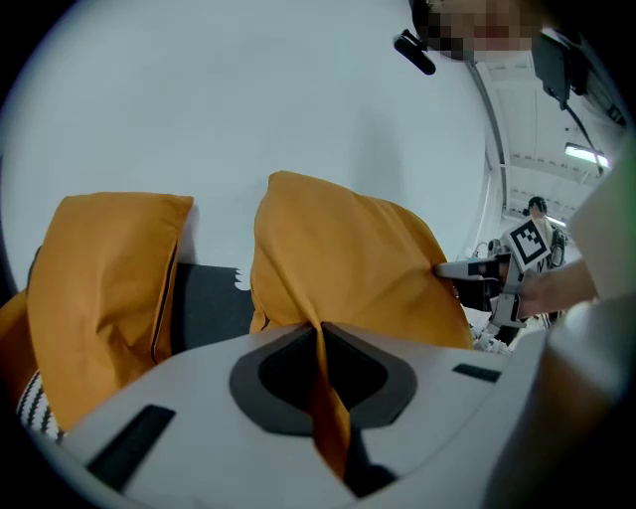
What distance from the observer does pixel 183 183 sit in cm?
23.9

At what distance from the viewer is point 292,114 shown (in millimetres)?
276

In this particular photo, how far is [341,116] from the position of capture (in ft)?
1.02

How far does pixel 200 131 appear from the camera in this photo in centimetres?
22.3

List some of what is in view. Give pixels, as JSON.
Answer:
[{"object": "cushion", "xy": [348, 263]}]
